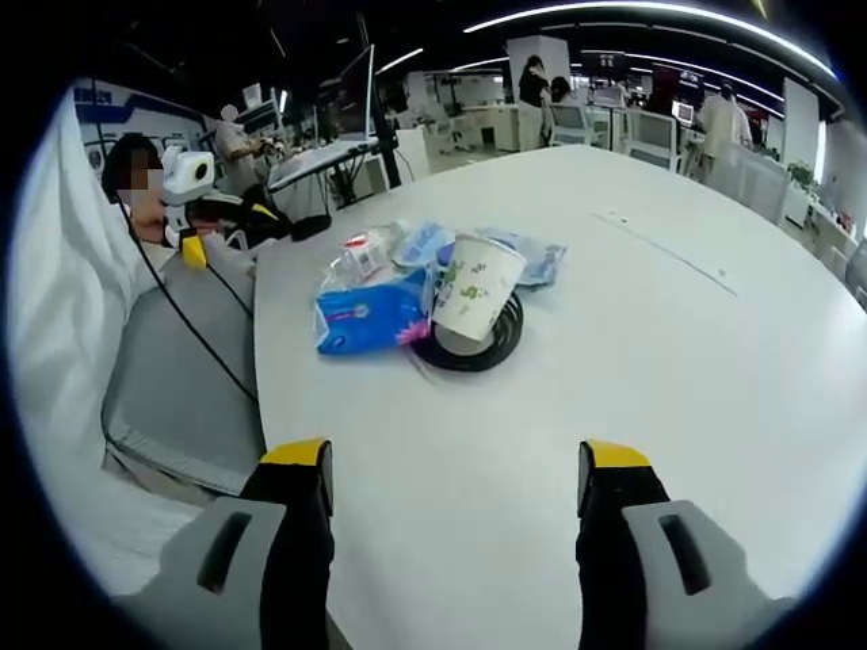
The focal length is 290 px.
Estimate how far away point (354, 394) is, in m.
0.25
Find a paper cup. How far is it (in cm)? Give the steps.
Location: (482, 274)
Edges: (454, 330), (495, 241)
Apparent size = √((495 - 454)² + (330 - 241)²) = 98 px
Actual size ≈ 8.0 cm
Distance from the camera = focal length · actual size / apparent size = 290 · 8.0 / 98 = 23.7 cm
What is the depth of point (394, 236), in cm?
39.7
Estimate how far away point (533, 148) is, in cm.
315.7
